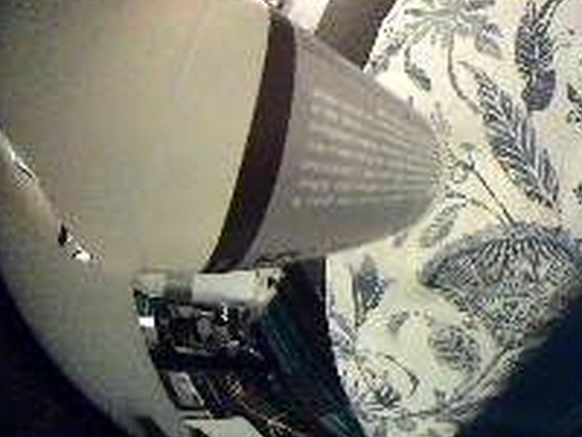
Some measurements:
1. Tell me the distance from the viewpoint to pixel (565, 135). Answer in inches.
2.3 in
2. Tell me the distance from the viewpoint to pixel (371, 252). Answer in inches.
7.3 in
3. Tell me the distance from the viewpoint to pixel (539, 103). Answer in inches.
2.6 in
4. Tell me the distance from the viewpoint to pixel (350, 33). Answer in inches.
54.8 in
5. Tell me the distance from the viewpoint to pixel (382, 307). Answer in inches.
6.9 in
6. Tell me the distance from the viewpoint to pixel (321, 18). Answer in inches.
64.6 in
